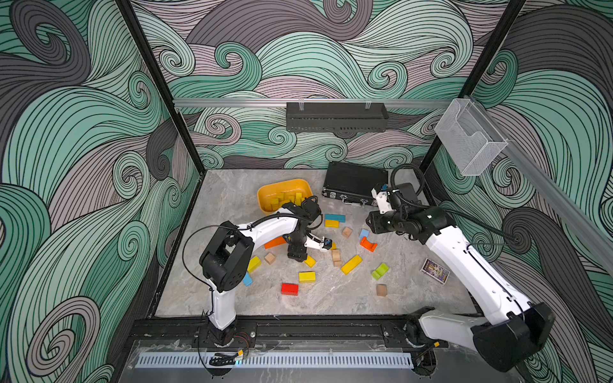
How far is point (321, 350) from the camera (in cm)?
72.6
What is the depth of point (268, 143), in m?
1.157
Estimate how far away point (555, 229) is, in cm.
62.5
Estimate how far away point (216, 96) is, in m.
0.969
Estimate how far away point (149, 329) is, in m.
0.772
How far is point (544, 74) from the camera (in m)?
0.660
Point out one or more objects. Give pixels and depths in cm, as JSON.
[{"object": "yellow block under teal", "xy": [329, 224], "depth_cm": 101.7}, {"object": "natural wood square block", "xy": [347, 232], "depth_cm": 97.3}, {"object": "green arch block", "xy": [382, 269], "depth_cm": 86.8}, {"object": "yellow block near red", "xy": [308, 277], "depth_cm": 84.6}, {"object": "orange arch block", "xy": [364, 242], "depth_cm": 95.3}, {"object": "white cable duct", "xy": [382, 359], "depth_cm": 71.4}]
